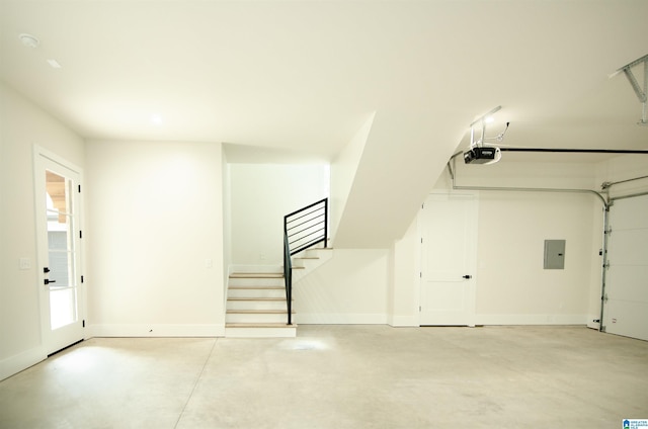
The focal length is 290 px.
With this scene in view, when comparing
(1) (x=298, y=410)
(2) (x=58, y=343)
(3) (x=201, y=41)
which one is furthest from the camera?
(2) (x=58, y=343)

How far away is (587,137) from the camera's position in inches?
161

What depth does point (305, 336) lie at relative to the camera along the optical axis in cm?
453

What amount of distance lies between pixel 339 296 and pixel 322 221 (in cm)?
159

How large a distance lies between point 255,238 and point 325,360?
3.65m

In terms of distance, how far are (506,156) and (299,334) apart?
4634mm

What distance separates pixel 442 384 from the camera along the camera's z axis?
3.03 m

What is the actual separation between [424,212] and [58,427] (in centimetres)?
521

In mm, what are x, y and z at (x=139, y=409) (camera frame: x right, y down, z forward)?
(-1568, 1654, 2502)

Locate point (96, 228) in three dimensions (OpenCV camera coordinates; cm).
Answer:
(-331, 20, 430)

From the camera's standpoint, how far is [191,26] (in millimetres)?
1949

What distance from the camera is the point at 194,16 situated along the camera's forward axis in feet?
6.11

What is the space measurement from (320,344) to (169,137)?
3.64m

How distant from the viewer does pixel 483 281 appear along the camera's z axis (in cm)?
542

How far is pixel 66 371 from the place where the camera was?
10.3 ft

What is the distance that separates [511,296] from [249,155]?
17.7 feet

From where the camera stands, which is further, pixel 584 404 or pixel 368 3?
pixel 584 404

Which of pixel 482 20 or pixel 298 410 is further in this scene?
pixel 298 410

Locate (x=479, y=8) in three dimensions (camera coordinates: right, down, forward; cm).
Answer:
(94, -125, 179)

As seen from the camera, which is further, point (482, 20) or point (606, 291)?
point (606, 291)

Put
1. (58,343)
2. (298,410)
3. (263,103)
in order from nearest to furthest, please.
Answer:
(298,410), (263,103), (58,343)

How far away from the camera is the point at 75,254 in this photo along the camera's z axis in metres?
4.00

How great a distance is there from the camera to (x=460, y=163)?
5.36 metres
